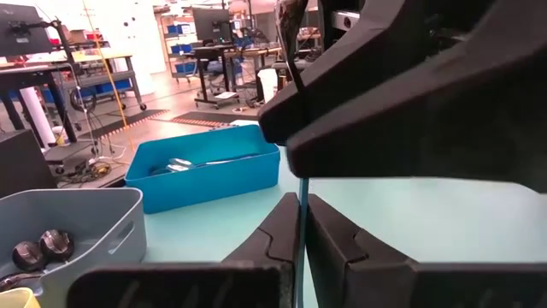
Which of the point at x=308, y=228 and the point at x=202, y=50 is the camera farther from?
Answer: point at x=202, y=50
Which of the point at x=138, y=123 and the point at x=179, y=210 is the camera farther from?
Answer: point at x=138, y=123
Which of the point at x=198, y=59 and the point at x=144, y=44 is the camera farther from?
Answer: point at x=144, y=44
Give the depth of the point at x=75, y=118 relative to the camera. In feet, please. Digits only.
Answer: 10.9
how far between the point at x=308, y=228 and the point at x=198, y=59
In feet, please. Digits only.
Answer: 15.5
